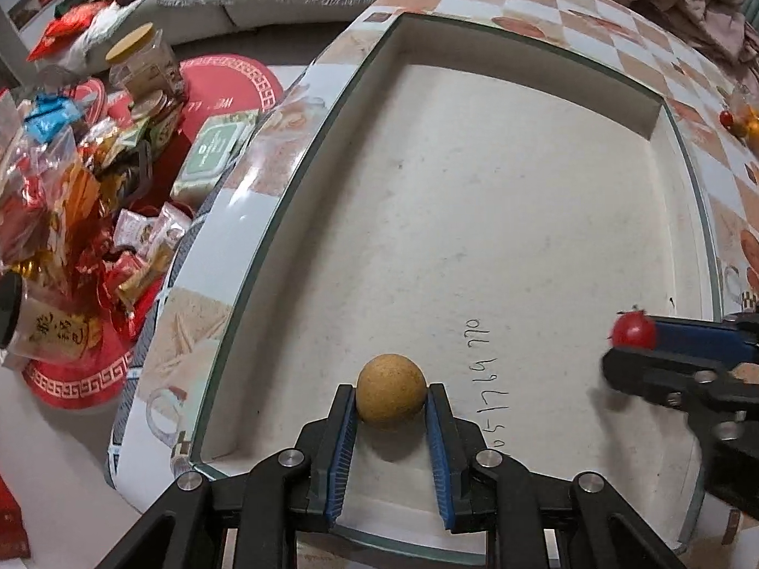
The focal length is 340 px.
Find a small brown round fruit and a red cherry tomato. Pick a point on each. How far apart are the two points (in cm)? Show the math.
Small brown round fruit: pixel (389, 391), depth ≈ 10.8 cm
Red cherry tomato: pixel (633, 330), depth ≈ 11.1 cm
Gap in the image plane ≈ 10.0 cm
Depth gap = 11.1 - 10.8 = 0.3 cm
Total distance = sqrt(gap in the image plane^2 + depth gap^2) = sqrt(10.0^2 + 0.3^2) = 10.0 cm
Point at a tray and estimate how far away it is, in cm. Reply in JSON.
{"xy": [493, 191], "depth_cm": 15.9}
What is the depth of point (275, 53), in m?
1.00
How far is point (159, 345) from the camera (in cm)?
14.3
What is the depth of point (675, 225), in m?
0.15
